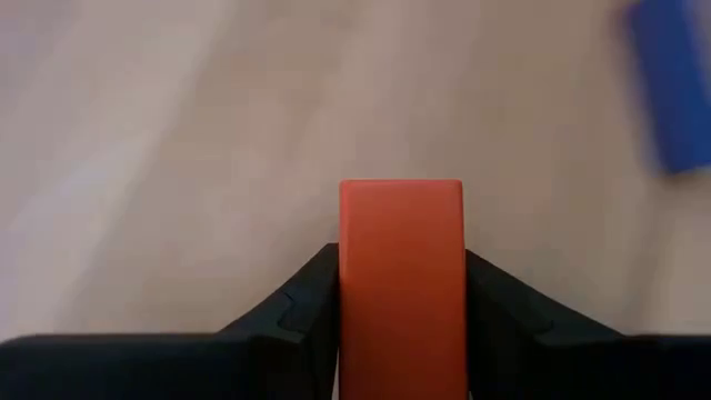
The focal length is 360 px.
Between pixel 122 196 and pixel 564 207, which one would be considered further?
pixel 564 207

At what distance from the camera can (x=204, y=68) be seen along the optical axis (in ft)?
0.43

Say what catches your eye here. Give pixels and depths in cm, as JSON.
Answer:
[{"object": "orange-red block", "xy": [401, 277], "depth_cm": 7.9}]

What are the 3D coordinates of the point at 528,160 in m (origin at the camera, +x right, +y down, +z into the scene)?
(0.068, -0.017, 0.143)

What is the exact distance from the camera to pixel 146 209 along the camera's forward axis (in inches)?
4.78

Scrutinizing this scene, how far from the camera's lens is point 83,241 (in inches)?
4.63

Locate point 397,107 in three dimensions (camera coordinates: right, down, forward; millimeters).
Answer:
(15, -37, 139)

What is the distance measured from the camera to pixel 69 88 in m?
0.12

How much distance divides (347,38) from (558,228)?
11.1 centimetres

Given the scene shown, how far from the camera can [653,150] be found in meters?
0.15

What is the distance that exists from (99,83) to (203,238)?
0.216 ft

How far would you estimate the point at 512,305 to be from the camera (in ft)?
0.23

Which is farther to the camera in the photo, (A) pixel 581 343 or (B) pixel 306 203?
(B) pixel 306 203

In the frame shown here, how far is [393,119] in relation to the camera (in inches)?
5.43

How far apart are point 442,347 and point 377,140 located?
8.1 centimetres

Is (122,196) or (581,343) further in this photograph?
(122,196)

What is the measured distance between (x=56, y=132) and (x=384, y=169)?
0.11 meters

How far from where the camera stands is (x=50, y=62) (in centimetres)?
12.4
